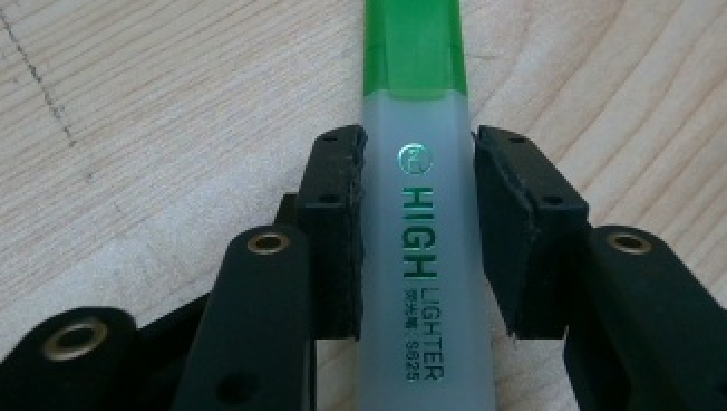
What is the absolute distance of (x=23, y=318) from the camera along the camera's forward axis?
109 mm

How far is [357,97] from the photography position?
12.3cm

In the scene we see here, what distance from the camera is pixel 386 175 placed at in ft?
0.291

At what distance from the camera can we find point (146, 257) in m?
0.112

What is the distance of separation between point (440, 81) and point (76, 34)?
0.102 metres

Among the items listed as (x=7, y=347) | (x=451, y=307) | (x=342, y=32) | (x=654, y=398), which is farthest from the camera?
(x=342, y=32)

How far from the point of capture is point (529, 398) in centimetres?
9.8

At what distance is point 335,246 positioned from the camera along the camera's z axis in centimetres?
7.7

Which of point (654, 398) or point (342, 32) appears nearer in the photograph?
point (654, 398)

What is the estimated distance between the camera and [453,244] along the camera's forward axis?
0.083 metres

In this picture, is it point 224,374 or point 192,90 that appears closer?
point 224,374

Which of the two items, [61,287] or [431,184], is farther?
[61,287]

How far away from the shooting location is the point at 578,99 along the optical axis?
0.119 metres

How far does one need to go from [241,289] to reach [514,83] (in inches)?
3.52

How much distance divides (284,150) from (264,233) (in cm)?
4.6

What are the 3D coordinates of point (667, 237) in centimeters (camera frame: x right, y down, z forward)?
(6.9, 0.7, 10.7)

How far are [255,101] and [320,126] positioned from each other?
0.060 feet

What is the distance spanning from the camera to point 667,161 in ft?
0.370

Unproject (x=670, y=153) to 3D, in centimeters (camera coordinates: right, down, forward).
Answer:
(7.5, -1.3, 11.4)

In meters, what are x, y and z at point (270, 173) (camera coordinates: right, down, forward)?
(-0.022, -0.008, 0.117)

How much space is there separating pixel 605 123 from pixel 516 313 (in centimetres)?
6.4

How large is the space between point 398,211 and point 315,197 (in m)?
0.016

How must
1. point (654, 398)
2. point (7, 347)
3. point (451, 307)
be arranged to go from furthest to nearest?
point (7, 347) > point (451, 307) > point (654, 398)
